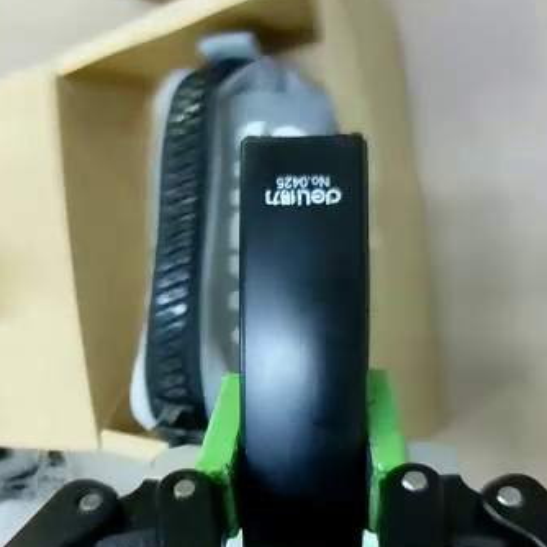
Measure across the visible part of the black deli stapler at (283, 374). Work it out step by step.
Physical size ≈ 2.5 cm
Edge pixels: (239, 374), (366, 374)
Size in pixels = 366 - 239 = 127 px
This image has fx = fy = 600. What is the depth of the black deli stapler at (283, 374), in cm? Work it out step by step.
Distance = focal length * physical size / size in pixels = 600 * 2.5 / 127 = 11.8 cm
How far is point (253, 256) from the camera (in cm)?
12.0
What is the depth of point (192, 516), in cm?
9.9
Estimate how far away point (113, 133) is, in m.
0.361
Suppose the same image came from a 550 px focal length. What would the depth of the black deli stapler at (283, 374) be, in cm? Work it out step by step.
Distance = focal length * physical size / size in pixels = 550 * 2.5 / 127 = 10.8 cm
